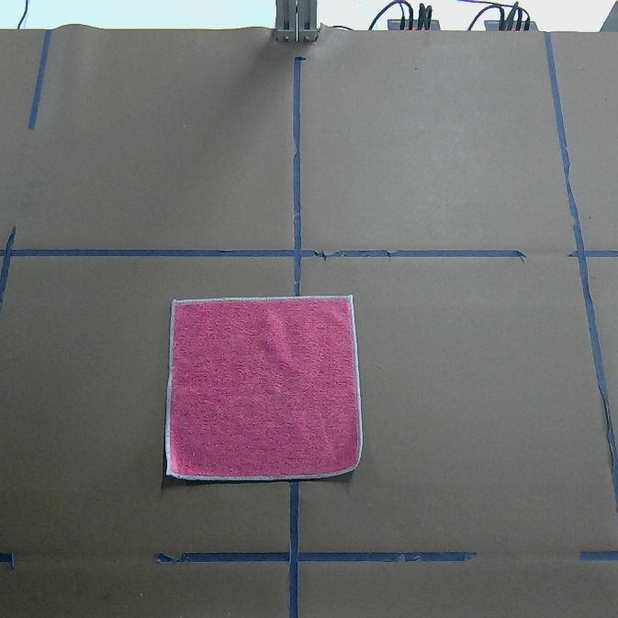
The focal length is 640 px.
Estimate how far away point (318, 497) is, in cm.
78.4
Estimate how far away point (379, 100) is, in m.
0.988
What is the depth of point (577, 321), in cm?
86.3
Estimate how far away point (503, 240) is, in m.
0.907
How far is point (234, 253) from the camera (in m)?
0.896
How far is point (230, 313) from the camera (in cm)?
85.9
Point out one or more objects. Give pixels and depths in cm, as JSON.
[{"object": "pink towel with grey back", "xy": [258, 387], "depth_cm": 82.5}, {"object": "aluminium frame post", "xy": [296, 20], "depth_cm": 99.2}]
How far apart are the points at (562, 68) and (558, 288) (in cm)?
38.6
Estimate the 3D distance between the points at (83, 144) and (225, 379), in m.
0.429
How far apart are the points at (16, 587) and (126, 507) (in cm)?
14.7
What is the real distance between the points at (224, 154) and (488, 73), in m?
0.437
